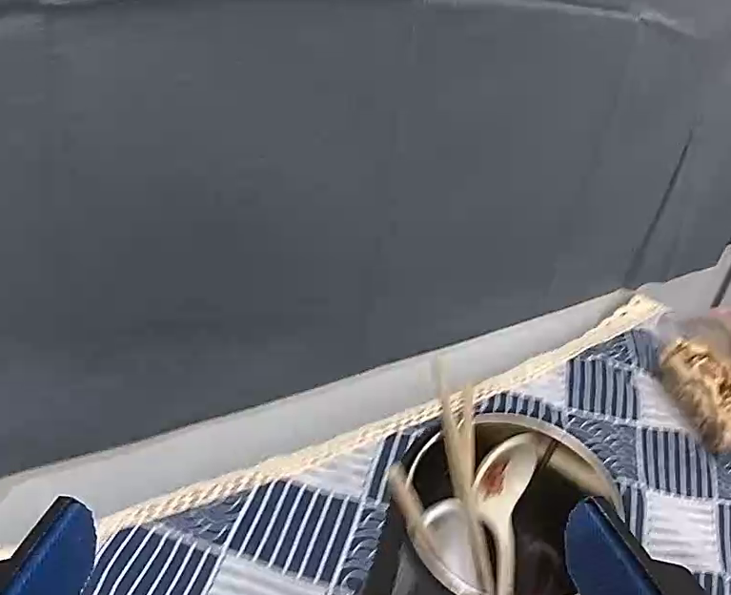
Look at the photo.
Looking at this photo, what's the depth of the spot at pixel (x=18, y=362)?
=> Depth: 31.4 cm.
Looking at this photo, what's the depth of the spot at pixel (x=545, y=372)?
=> Depth: 53.0 cm.
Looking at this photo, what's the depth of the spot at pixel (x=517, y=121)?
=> Depth: 40.3 cm.
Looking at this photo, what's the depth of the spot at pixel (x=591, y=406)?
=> Depth: 50.0 cm.
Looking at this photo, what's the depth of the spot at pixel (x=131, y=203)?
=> Depth: 29.7 cm.
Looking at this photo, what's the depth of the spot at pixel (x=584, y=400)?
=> Depth: 50.6 cm.
